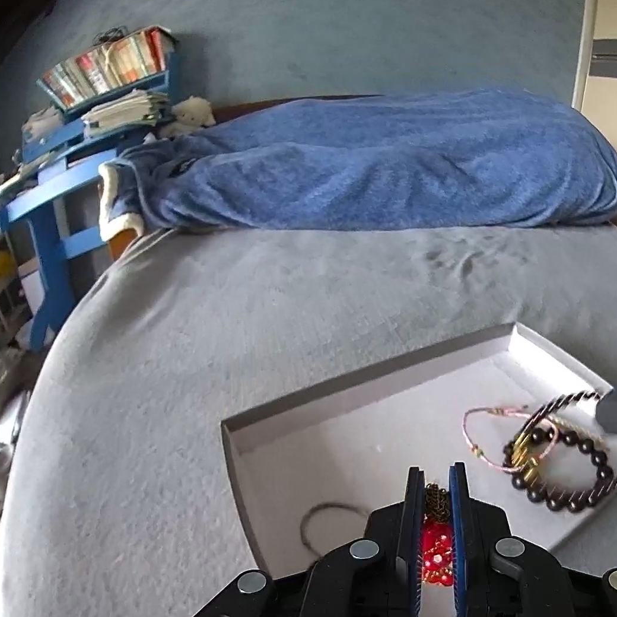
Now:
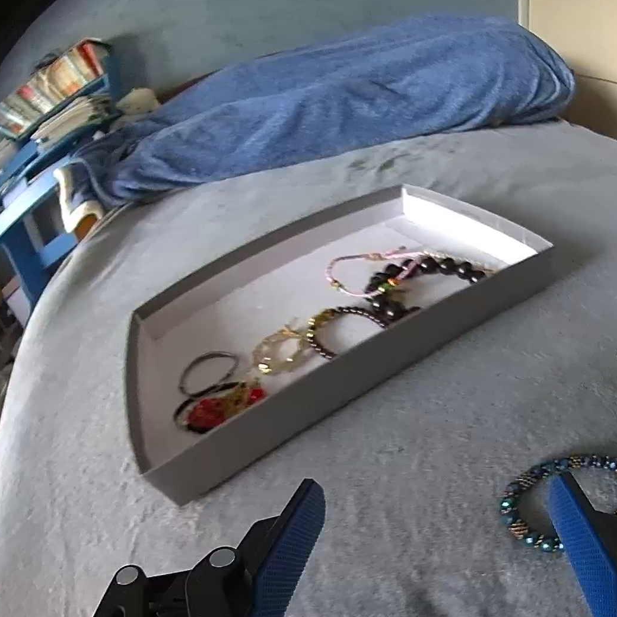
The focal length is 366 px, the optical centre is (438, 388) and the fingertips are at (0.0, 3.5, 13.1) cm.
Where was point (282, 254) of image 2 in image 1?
[393, 383]
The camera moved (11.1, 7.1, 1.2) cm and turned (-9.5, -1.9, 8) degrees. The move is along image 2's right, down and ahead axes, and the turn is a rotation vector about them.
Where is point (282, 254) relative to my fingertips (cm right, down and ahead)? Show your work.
In image 1: (393, 383)
Lens distortion: too large to triangulate
Depth by eye ≈ 29.5 cm
Right of the camera ≈ -14.3 cm
Down from the camera ≈ -12.2 cm
Offset = (right, down, depth) - fingertips = (-14.3, -12.2, 29.5) - (0.0, 3.5, 13.1) = (-14.3, -15.7, 16.4) cm
If I closed now, would that point be between the fingertips? no
